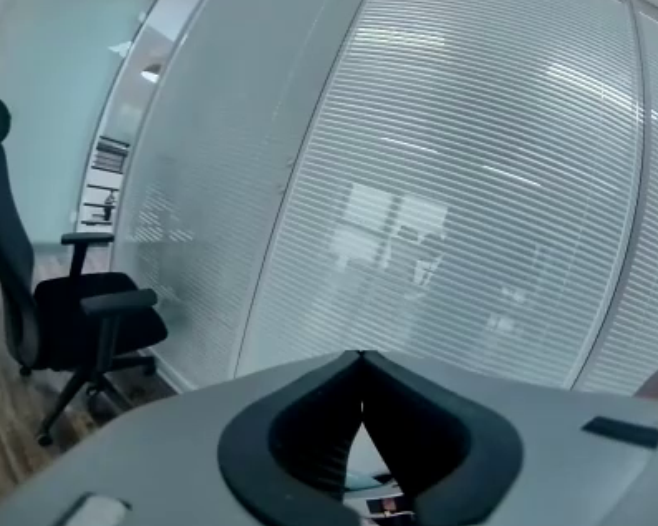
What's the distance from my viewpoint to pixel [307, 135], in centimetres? Close to 79.4 centimeters.
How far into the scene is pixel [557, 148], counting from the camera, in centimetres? The camera is 50.8 centimeters from pixel [557, 148].
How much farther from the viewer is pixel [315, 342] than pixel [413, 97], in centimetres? Looks like 18.8 centimeters.
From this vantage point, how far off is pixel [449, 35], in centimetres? The camera is 57.6 centimeters from pixel [449, 35].
